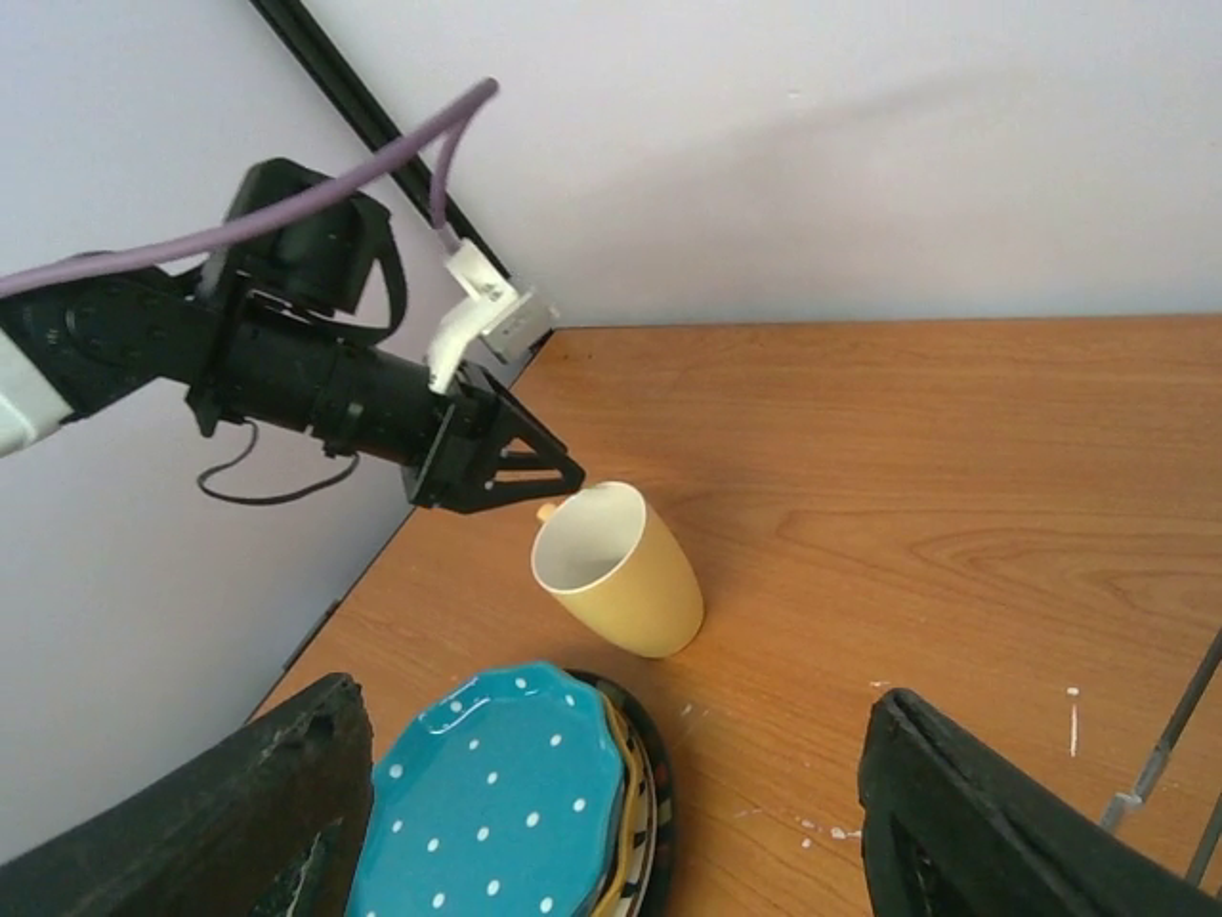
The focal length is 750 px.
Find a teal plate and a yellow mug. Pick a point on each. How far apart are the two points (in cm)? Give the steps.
Teal plate: at (493, 820), depth ≈ 41.0 cm
Yellow mug: at (634, 577), depth ≈ 42.5 cm
Offset across the image ≈ 15.3 cm
Depth offset = 42.5 - 41.0 = 1.5 cm
Straight-line distance = sqrt(offset across the image^2 + depth offset^2) = sqrt(15.3^2 + 1.5^2) = 15.4 cm
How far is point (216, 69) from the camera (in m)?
0.679
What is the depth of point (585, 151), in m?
0.644
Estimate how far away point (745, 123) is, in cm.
52.9
